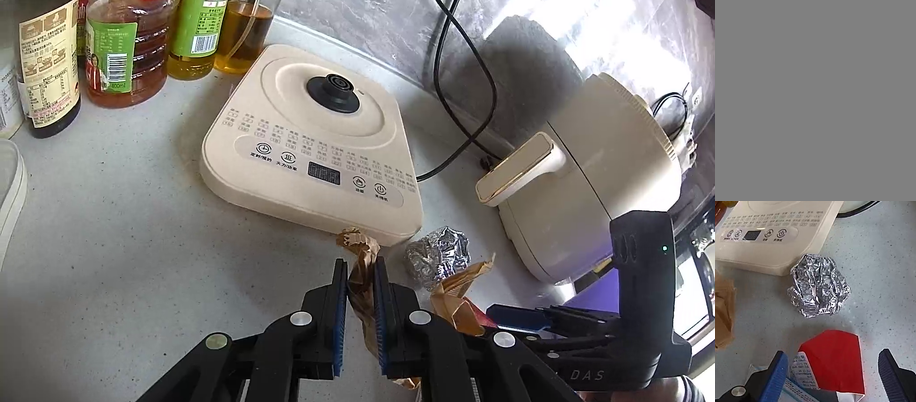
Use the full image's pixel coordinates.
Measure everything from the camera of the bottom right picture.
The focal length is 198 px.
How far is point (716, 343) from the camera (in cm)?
12.6
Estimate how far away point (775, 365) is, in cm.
9.9
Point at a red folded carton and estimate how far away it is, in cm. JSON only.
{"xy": [837, 368], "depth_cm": 12.2}
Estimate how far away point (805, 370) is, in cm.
12.6
